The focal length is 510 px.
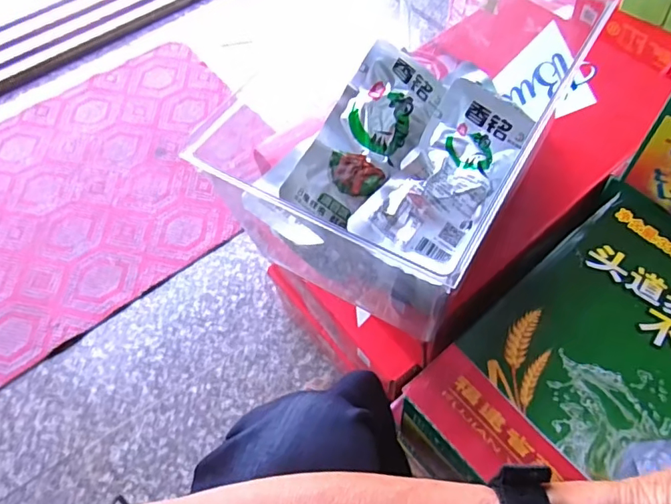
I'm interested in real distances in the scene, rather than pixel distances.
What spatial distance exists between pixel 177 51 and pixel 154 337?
2.176ft

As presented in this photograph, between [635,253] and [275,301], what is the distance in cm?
53.7

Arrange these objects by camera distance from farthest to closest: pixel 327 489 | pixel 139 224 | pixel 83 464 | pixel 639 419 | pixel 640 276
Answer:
pixel 139 224, pixel 83 464, pixel 640 276, pixel 639 419, pixel 327 489

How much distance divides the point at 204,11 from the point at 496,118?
1017 mm

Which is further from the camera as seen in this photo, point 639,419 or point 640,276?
point 640,276

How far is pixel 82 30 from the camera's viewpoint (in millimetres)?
1223

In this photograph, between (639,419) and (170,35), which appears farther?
(170,35)

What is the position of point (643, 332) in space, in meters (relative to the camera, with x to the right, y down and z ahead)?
(0.237, 0.062, 0.373)

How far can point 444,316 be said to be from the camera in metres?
0.42

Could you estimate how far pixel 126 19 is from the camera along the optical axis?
48.17 inches

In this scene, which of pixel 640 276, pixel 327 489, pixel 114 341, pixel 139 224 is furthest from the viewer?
pixel 139 224

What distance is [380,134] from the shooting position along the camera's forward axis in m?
0.39

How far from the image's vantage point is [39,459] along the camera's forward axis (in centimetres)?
73.0

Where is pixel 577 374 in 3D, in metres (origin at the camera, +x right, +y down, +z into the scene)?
(0.179, 0.090, 0.364)

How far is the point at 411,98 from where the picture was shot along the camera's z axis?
0.41m

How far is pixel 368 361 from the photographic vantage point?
0.53m

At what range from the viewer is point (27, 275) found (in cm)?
87.8

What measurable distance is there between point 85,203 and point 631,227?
0.88 m

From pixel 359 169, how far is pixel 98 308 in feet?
2.01

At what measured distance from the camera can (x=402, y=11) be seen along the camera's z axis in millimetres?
1139

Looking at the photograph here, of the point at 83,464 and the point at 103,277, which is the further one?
the point at 103,277

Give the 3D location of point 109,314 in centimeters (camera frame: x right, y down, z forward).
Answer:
(-34.9, 9.7, 83.2)

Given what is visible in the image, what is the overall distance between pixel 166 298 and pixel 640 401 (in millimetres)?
687
